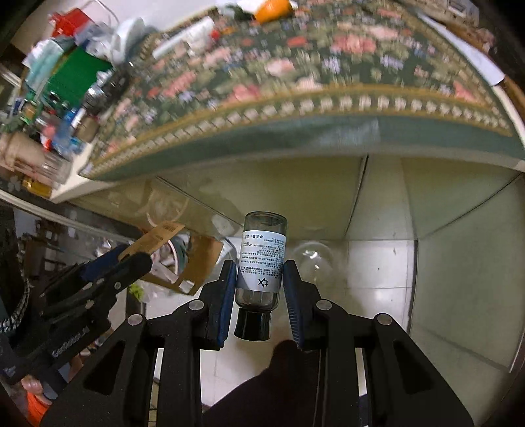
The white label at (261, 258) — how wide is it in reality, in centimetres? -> 2.4 cm
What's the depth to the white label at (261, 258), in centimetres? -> 10.8 cm
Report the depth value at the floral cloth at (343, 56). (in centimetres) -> 14.7 cm
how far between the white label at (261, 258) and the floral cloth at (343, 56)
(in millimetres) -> 213 mm
